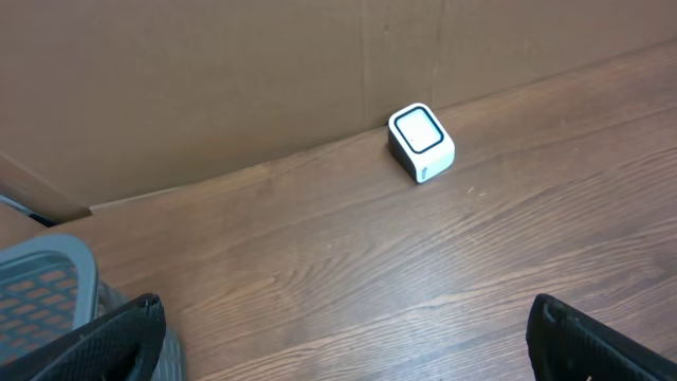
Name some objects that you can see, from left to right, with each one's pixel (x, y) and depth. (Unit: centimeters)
brown cardboard panel: [17, 183]; 65.7 cm
gray plastic basket: [50, 286]; 39.3 cm
brown cardboard panel: [103, 101]; 55.6 cm
brown cardboard panel: [402, 40]; 60.0 cm
white cube device: [417, 139]; 63.8 cm
brown cardboard panel: [488, 47]; 66.4 cm

